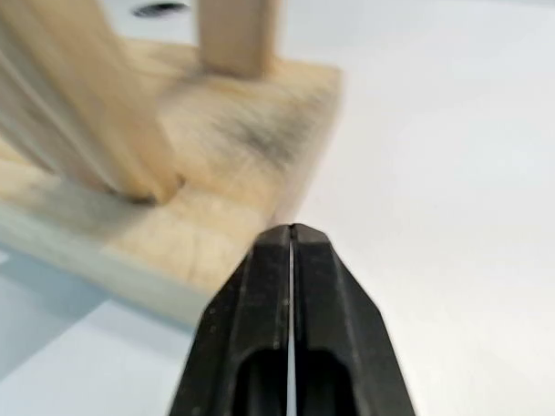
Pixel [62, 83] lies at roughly 8.0 centimeters from the camera.
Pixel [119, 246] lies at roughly 10.0 centimeters from the camera.
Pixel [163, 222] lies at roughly 10.3 centimeters from the camera.
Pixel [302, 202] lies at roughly 11.2 centimeters from the camera.
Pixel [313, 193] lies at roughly 11.6 centimeters from the camera.
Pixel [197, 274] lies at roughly 9.0 centimeters from the camera.
